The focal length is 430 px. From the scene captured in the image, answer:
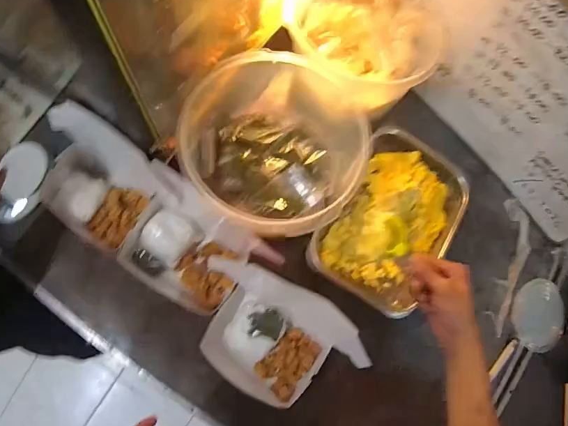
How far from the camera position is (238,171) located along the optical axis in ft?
2.248

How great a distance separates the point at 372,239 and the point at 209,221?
0.301 m

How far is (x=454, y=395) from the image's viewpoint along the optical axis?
0.457 metres

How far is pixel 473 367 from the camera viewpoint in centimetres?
45.7

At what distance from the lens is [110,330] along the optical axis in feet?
2.159

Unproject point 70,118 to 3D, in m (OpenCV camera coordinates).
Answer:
(-0.346, -0.160, 0.633)

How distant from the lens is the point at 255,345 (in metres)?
0.662

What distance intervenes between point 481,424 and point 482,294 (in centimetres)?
42.3

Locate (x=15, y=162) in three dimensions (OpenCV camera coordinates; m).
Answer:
(-0.500, -0.103, 0.692)

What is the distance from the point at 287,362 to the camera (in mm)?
667

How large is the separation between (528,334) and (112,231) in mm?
799

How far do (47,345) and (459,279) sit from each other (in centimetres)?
129.0

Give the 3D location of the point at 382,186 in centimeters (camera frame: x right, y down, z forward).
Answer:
(17.6, -4.8, 75.4)

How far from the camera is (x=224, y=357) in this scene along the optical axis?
2.082ft

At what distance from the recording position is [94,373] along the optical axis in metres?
1.314

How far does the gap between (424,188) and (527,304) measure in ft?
1.040

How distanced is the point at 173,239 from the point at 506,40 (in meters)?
0.638

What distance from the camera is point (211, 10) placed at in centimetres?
50.1
